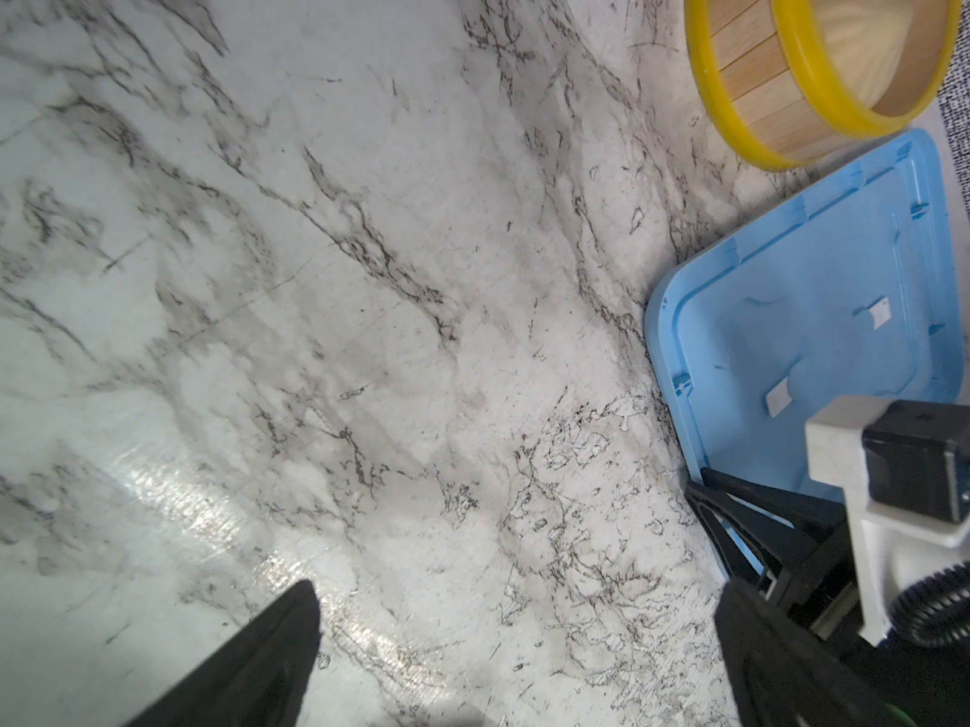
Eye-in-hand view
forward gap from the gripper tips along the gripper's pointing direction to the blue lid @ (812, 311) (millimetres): 233
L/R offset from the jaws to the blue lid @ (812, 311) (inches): right: 9.0
